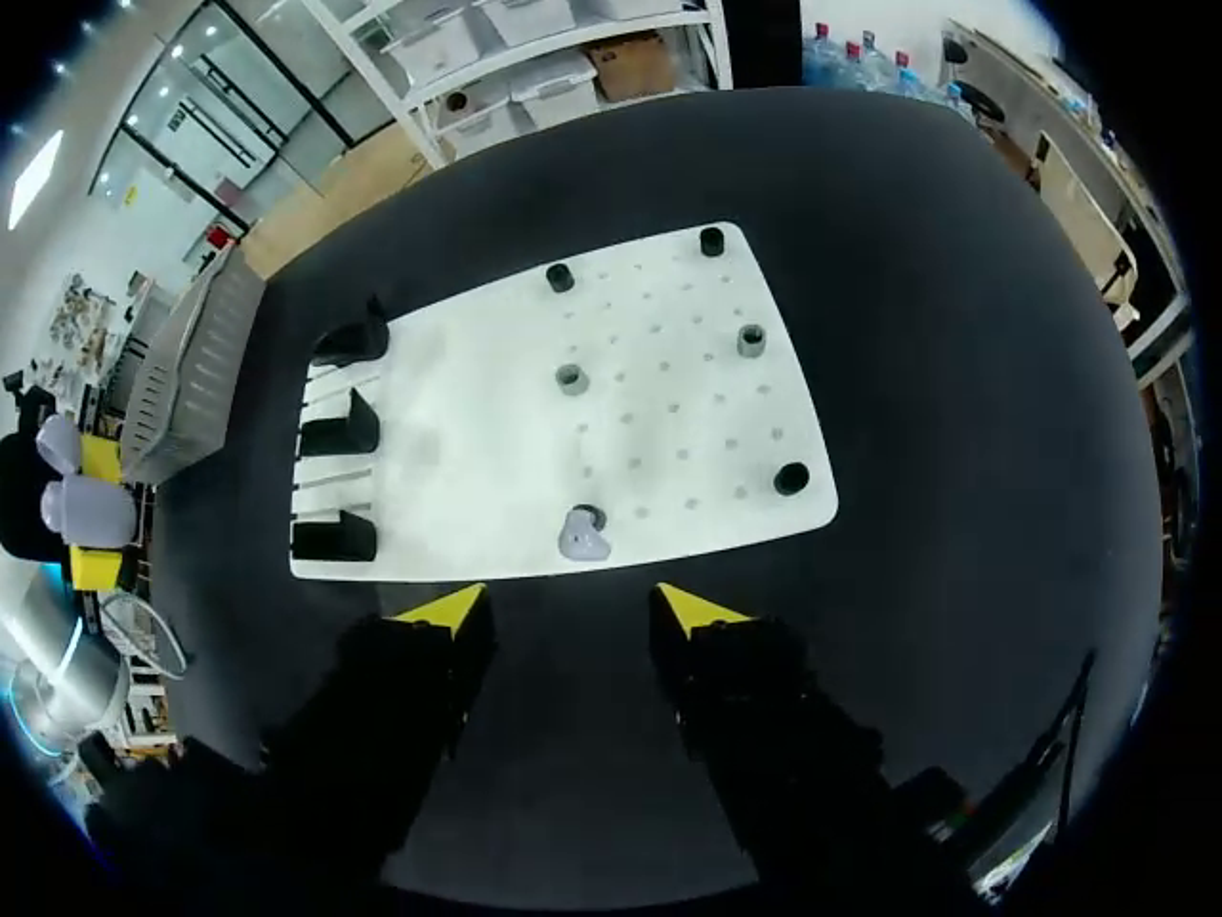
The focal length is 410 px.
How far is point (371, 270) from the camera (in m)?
0.268
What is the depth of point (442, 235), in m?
0.253
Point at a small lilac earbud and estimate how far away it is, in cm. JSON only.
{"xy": [579, 537], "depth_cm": 12.8}
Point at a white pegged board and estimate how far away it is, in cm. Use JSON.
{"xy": [650, 383], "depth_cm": 17.1}
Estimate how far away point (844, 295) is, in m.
0.160
